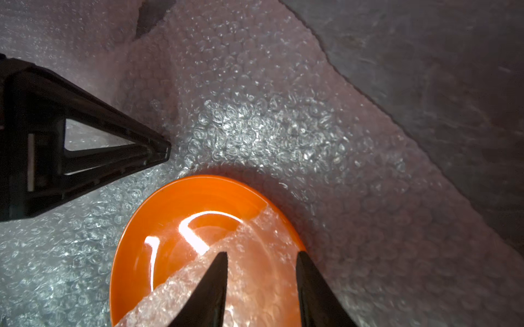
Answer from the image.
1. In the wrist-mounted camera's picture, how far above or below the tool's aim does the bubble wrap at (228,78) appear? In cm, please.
up 8
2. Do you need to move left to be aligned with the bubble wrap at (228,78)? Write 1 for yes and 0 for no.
1
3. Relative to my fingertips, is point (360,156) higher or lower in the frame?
higher
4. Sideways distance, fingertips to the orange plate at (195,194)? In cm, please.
left 5
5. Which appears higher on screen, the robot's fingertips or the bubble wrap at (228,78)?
the bubble wrap at (228,78)
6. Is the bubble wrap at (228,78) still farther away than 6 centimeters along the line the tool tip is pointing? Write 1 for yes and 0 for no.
1
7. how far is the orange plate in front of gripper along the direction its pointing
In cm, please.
5
